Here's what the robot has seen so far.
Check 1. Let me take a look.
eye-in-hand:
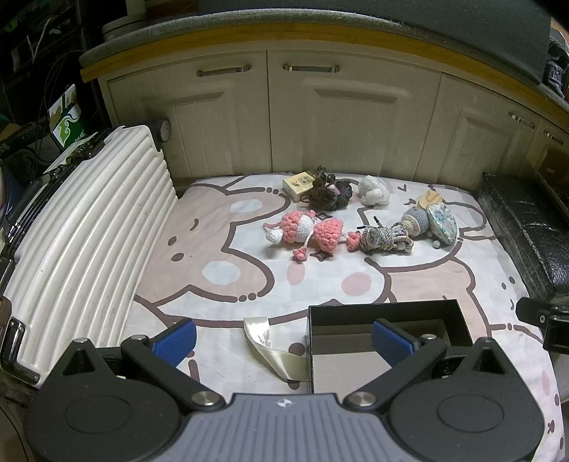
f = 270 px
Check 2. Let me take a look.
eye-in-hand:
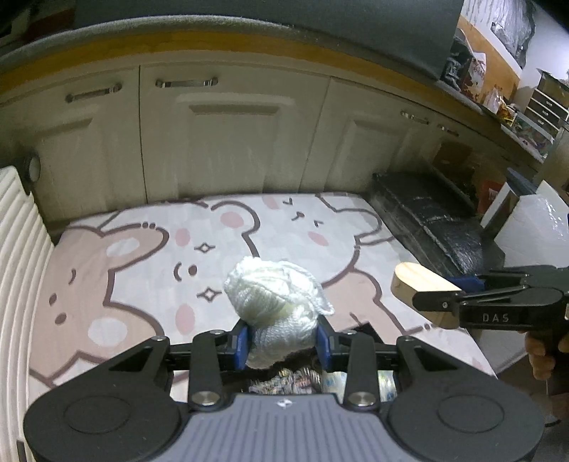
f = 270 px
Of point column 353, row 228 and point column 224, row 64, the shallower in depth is point column 224, row 64.
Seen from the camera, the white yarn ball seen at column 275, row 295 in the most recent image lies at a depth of 0.12 m.
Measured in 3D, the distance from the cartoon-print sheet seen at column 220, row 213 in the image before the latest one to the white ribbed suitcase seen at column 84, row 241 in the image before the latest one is 0.27 m.
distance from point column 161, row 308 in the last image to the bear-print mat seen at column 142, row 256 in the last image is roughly 0.11 m
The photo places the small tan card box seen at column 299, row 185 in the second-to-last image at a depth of 0.53 m.
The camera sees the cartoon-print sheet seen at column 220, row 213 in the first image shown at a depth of 0.51 m.
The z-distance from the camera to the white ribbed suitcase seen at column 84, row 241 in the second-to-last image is 0.30 m.
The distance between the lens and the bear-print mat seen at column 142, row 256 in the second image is 0.36 m.
